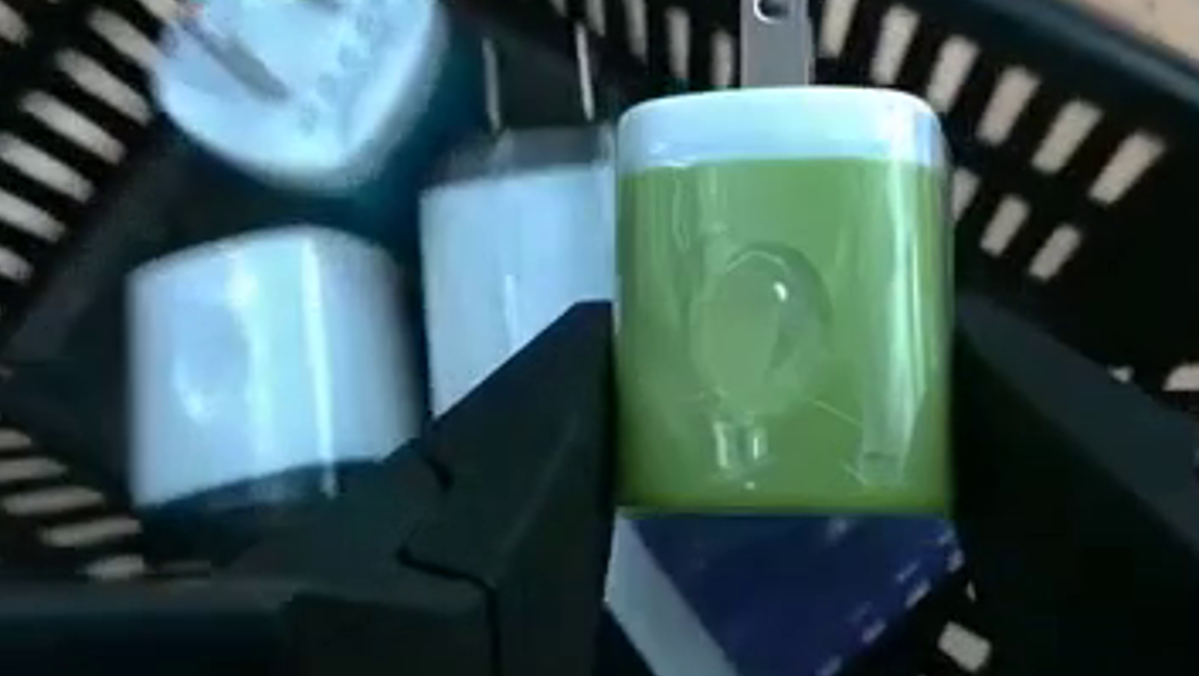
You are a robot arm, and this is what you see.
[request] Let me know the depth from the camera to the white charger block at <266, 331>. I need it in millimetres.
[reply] roughly 130mm
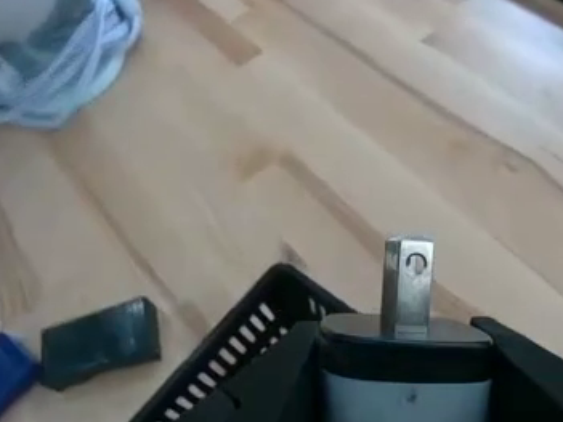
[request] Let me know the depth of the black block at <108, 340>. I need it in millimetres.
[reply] roughly 283mm
